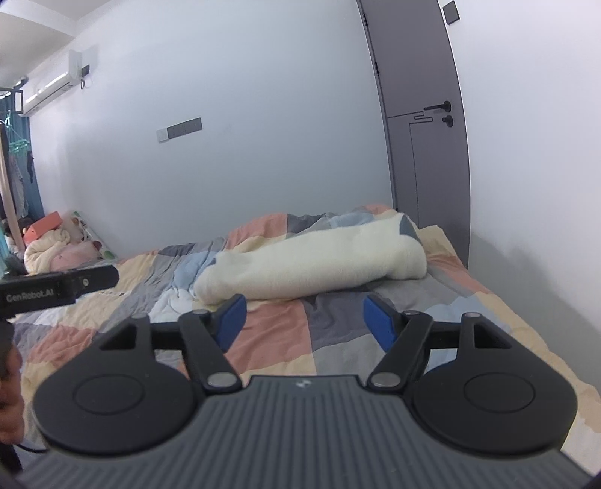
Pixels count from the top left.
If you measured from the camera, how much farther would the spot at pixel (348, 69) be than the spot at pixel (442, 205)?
1.6 ft
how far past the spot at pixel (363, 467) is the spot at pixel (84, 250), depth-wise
5.0 ft
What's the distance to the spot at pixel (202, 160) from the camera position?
5.7 ft
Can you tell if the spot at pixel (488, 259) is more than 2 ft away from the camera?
yes
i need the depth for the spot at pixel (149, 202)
5.7 ft
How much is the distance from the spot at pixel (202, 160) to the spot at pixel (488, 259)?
5.6 ft
